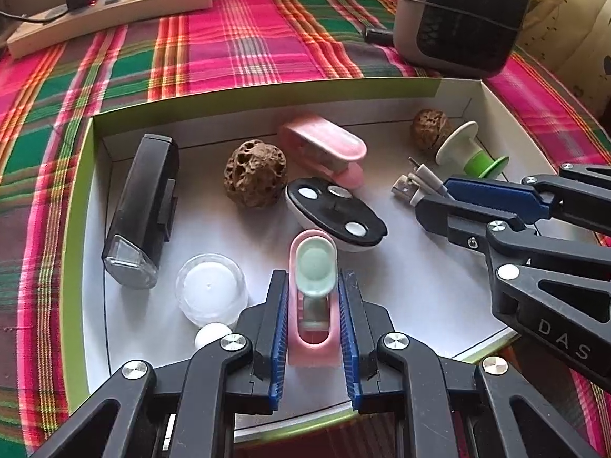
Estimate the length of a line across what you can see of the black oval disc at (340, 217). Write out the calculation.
Physical size ≈ 4.5 cm
Edges: (287, 185), (380, 242)
Size in pixels = √((380 − 287)² + (242 − 185)²) = 109 px
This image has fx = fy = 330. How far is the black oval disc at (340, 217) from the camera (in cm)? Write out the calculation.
Distance from the camera = focal length × physical size / size in pixels = 330 × 4.5 / 109 = 13.6 cm
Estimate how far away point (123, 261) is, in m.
0.101
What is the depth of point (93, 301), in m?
0.103
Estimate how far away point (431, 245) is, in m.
0.152
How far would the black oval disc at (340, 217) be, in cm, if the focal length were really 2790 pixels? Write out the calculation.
Distance from the camera = focal length × physical size / size in pixels = 2790 × 4.5 / 109 = 115.2 cm
